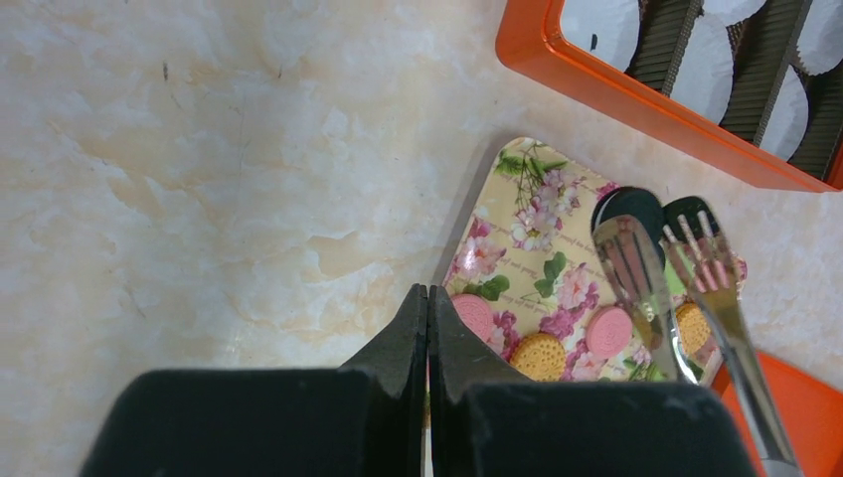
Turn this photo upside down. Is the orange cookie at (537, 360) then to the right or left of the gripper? left
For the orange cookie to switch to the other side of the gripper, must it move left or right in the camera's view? left
